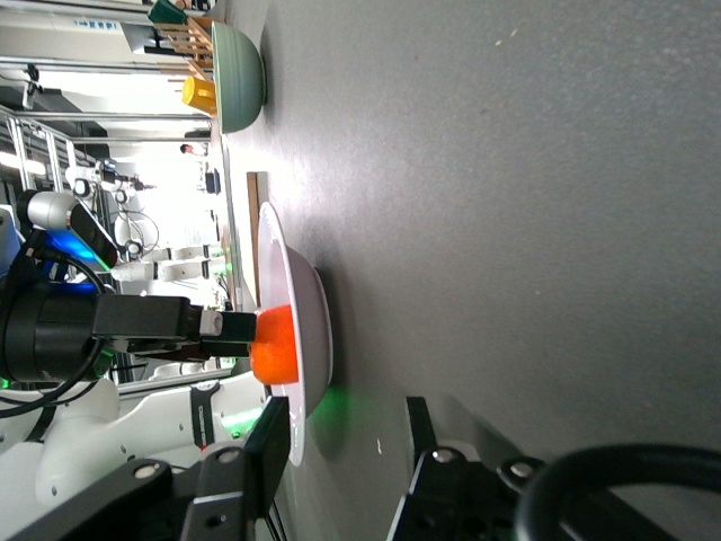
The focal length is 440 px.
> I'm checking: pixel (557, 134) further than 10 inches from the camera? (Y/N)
N
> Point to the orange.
(274, 344)
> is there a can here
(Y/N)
N
